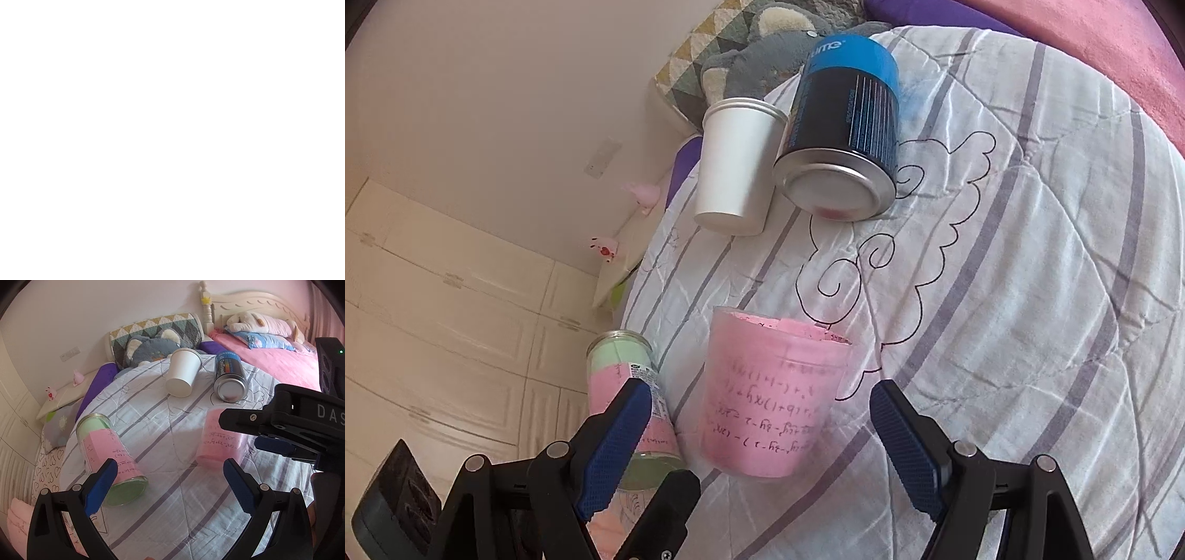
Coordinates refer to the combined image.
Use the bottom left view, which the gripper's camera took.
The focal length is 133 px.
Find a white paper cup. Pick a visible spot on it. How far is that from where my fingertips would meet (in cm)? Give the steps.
Where the fingertips would meet: at (168, 456), depth ≈ 13.1 cm
White paper cup: at (183, 373), depth ≈ 23.5 cm
Forward = object depth − fingertip depth = 23.5 − 13.1 = 10.4 cm
Right of the fingertips ≈ 2.7 cm
Down from the fingertips ≈ -12.6 cm
Straight-line distance = √(forward² + right² + down²) = √(10.4² + 2.7² + (-12.6)²) = 16.6 cm
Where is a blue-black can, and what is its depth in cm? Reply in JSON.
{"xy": [229, 377], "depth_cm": 19.5}
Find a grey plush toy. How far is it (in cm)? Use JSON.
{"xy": [151, 347], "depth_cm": 74.9}
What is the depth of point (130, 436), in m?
0.224
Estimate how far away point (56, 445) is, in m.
0.799
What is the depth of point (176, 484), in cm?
16.1
